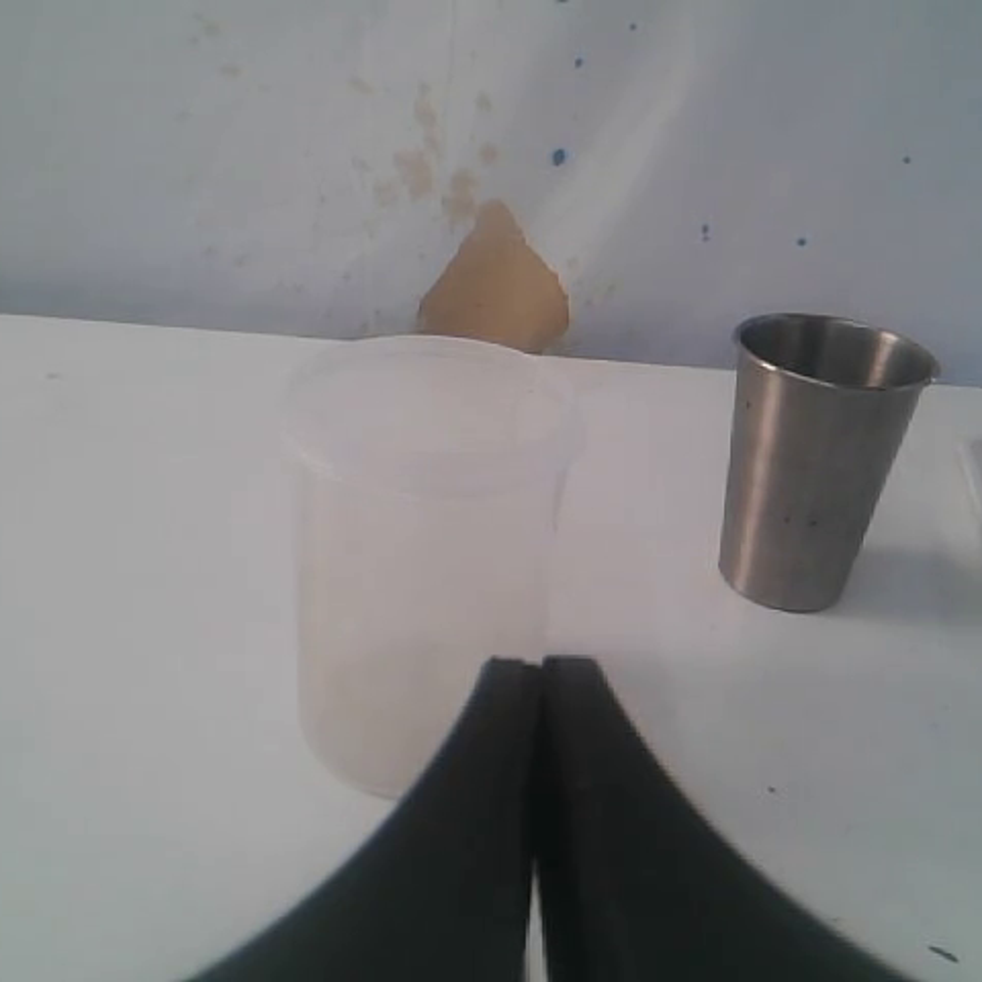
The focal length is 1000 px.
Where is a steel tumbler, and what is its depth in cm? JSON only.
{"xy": [817, 461], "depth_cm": 42.5}
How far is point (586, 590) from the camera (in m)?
0.477
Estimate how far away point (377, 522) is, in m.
0.285
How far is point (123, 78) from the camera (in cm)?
70.7
